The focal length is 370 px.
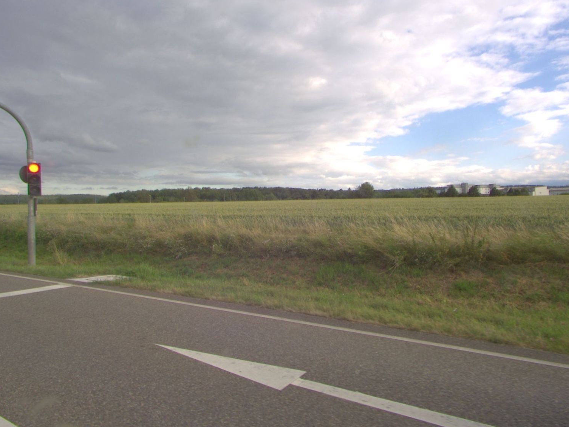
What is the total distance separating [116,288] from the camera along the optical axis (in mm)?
8237

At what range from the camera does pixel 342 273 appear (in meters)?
9.79

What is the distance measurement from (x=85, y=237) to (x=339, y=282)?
1228 centimetres

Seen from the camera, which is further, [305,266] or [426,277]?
[305,266]

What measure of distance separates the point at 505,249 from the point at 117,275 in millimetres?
10060

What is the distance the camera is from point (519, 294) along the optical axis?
7.60 meters

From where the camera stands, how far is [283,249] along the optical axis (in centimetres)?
1133

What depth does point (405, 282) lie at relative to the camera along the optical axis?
883 centimetres

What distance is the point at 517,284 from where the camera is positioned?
25.7 ft

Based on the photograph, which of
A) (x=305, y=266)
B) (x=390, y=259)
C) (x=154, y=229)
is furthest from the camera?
(x=154, y=229)

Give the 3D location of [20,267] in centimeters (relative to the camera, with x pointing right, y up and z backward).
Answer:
(-814, -159, -1140)

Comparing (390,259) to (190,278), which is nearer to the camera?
(390,259)

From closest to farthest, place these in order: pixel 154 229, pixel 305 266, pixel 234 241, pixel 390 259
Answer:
pixel 390 259 < pixel 305 266 < pixel 234 241 < pixel 154 229

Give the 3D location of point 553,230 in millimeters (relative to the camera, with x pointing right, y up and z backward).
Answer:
(8848, -523, -12323)

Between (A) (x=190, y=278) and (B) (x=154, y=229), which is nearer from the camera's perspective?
(A) (x=190, y=278)

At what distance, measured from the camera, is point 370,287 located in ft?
29.4

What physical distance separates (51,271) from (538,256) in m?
12.6

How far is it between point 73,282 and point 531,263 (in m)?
10.6

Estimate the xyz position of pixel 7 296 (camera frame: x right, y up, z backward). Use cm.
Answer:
(-554, -159, -738)

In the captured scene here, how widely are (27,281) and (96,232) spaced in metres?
7.69

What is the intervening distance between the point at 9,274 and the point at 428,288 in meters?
11.2

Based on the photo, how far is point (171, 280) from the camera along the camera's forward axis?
9475 mm

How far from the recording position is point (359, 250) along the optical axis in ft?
33.0
